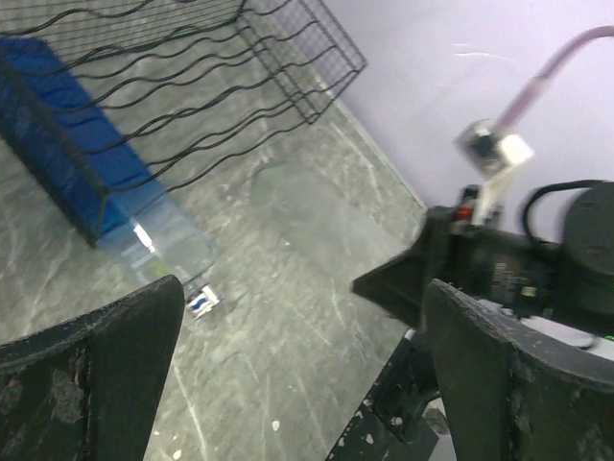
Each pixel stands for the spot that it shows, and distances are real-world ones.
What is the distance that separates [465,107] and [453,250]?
0.409 meters

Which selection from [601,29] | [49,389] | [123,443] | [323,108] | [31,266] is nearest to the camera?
[49,389]

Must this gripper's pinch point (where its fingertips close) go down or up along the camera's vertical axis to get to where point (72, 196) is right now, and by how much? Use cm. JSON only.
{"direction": "up", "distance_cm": 5.0}

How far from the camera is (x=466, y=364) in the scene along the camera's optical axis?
0.105 metres

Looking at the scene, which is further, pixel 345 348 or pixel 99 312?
pixel 345 348

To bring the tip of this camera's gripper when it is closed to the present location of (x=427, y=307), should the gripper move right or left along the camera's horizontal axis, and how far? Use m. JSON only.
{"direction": "right", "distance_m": 0.043}

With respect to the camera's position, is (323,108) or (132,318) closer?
(132,318)

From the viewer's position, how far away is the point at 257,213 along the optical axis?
54.0cm

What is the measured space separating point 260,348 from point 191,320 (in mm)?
85

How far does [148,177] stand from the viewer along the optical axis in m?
0.412

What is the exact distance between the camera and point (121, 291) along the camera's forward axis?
0.424 meters

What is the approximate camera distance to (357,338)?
549 mm

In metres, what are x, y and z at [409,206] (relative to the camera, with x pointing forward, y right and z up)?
(0.698, 0.174, 0.041)

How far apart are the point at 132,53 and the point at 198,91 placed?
89mm

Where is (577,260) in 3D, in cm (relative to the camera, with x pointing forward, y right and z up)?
(21.2, 14.2, -1.6)

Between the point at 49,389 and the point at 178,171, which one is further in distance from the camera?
the point at 178,171

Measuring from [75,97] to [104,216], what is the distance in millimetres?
126

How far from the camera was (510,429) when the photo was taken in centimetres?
8.1

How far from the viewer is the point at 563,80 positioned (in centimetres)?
53.3

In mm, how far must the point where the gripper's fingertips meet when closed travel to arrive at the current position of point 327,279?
413

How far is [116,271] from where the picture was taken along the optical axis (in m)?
0.428

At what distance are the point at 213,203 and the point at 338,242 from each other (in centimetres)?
18.4

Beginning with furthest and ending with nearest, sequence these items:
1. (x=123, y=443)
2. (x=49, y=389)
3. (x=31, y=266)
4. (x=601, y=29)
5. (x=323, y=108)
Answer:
(x=323, y=108), (x=601, y=29), (x=31, y=266), (x=123, y=443), (x=49, y=389)

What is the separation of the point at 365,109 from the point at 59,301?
1.823 ft

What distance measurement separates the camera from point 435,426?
561mm

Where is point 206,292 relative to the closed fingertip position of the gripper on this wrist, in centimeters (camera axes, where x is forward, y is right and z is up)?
(25.6, -9.6, -4.2)

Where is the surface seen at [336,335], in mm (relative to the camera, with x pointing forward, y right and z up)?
(535, 38, -136)
